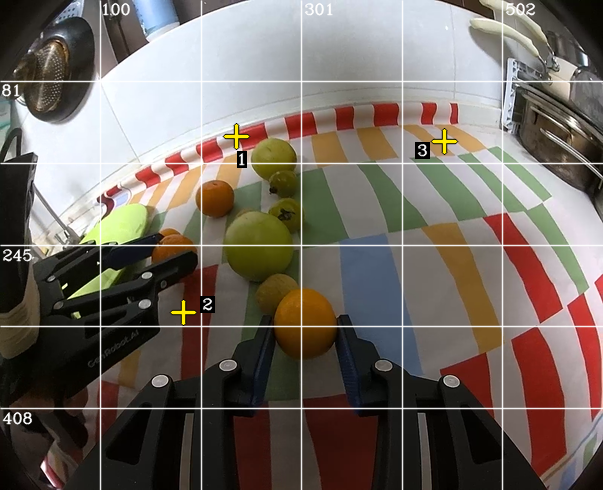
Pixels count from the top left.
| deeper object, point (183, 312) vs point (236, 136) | Point (236, 136). |
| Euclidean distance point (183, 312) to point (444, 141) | 378 mm. |
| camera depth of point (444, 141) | 259 mm. |
